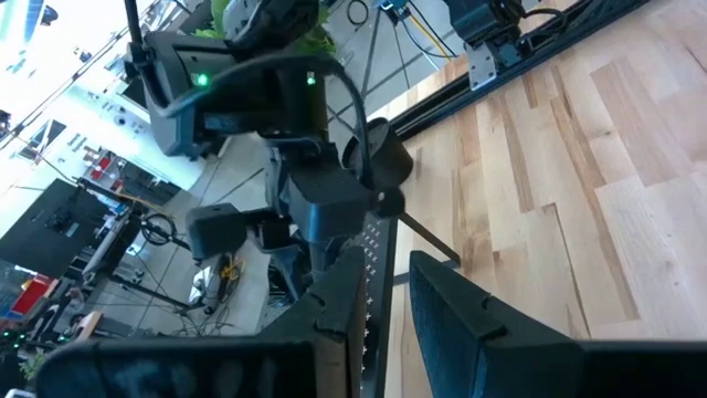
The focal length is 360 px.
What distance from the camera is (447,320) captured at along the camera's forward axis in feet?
0.237

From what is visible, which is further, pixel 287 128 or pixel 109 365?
pixel 287 128

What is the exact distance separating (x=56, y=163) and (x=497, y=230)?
552.7cm

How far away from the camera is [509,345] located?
53mm

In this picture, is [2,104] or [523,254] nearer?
[523,254]

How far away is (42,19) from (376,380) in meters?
6.020

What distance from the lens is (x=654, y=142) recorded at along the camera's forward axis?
1.280ft

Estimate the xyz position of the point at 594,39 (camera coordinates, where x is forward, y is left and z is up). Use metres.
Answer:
(0.528, -0.356, 0.243)

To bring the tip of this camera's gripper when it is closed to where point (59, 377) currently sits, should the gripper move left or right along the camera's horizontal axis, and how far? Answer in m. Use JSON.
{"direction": "left", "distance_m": 0.041}

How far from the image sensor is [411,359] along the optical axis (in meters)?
0.466

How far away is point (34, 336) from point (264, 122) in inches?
135.47

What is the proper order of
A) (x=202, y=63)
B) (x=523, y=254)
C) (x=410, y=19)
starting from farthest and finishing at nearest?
(x=410, y=19) → (x=523, y=254) → (x=202, y=63)

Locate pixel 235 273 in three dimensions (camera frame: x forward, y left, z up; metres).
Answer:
(3.197, 1.081, -0.638)

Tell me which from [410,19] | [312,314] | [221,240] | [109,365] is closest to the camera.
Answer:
[109,365]

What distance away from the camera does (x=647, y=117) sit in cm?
40.9

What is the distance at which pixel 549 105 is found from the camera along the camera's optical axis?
0.524 meters

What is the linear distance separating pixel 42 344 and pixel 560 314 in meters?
3.459

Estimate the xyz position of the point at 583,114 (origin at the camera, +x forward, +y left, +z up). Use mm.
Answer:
(475, -304, 118)

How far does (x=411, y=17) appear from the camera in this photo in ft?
3.834

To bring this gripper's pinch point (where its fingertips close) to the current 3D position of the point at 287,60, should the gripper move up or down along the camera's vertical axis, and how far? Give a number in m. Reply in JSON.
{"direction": "up", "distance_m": 0.120}

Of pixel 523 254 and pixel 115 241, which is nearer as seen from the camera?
pixel 523 254

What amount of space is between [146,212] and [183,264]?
3.665 feet

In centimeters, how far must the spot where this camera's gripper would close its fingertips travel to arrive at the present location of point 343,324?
4.8

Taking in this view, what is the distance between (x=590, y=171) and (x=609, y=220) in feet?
0.235

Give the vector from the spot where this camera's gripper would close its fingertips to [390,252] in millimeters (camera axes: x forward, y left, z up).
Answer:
(270, -26, -34)

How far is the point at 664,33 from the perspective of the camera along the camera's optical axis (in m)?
0.450

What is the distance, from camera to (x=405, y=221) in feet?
1.391
